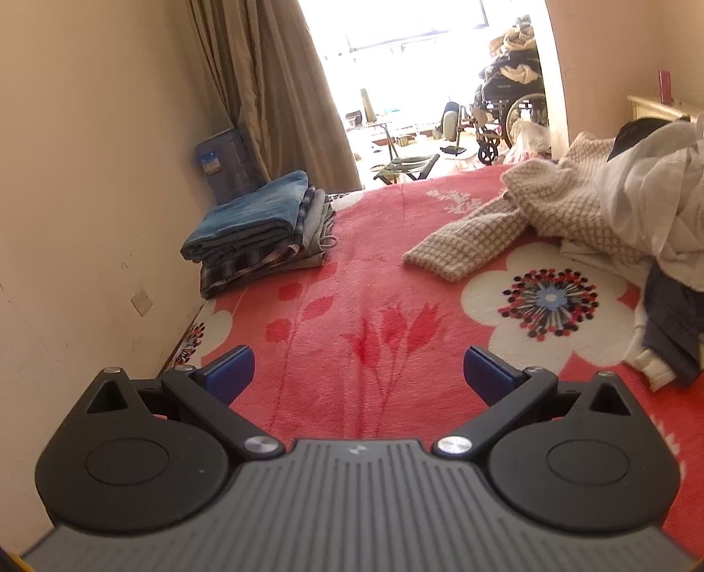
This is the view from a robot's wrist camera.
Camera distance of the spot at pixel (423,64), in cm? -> 222.0 centimeters
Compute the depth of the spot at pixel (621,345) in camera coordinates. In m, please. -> 0.250 meters
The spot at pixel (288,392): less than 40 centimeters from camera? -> Yes
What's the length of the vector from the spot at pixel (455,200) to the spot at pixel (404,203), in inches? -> 4.1 inches
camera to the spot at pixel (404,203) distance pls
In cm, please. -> 63.6 centimeters
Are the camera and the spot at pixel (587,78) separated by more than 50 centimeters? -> Yes
